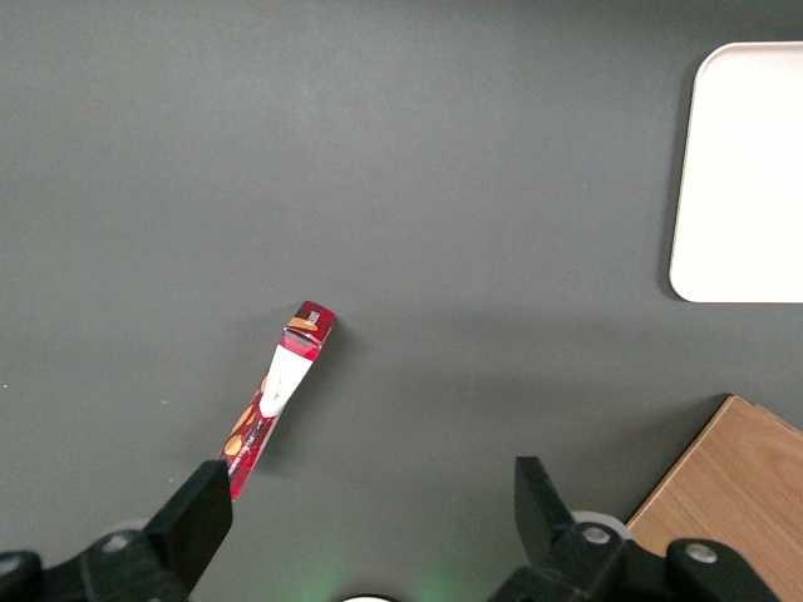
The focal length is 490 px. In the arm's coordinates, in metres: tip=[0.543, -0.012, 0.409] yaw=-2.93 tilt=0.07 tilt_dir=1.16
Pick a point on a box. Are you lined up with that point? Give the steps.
Box: pixel (277, 395)
Going straight down, the gripper lands at: (407, 273)
Offset right in the picture: about -0.127 m
Offset up in the picture: about -0.107 m
Picture right, in the arm's axes = (cos(yaw), sin(yaw)) = (cos(-2.93), sin(-2.93)) = (-0.978, -0.210)
Picture up, in the arm's axes = (-sin(yaw), cos(yaw)) = (0.210, -0.978)
Move = offset right * picture right + offset up * picture up = -0.127 * (-0.978, -0.210) + (-0.107) * (0.210, -0.978) = (0.102, 0.131) m
Target = tip + move = (0.543, -0.012) + (0.102, 0.131) = (0.645, 0.119) m
Length of the move = sqrt(0.102^2 + 0.131^2) = 0.166 m
Lined up (within 0.02 m)? 0.166 >= 0.02, so no
